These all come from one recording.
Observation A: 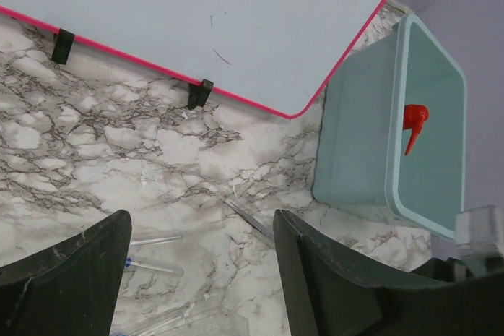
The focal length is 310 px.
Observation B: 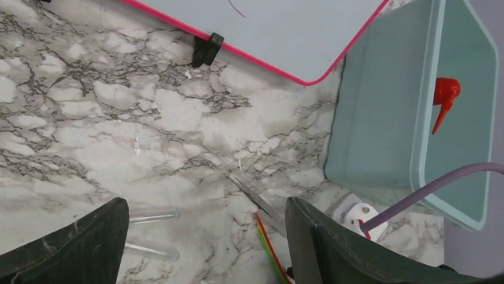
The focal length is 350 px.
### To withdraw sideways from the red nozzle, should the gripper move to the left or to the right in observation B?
left

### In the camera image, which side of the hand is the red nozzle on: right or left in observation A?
right

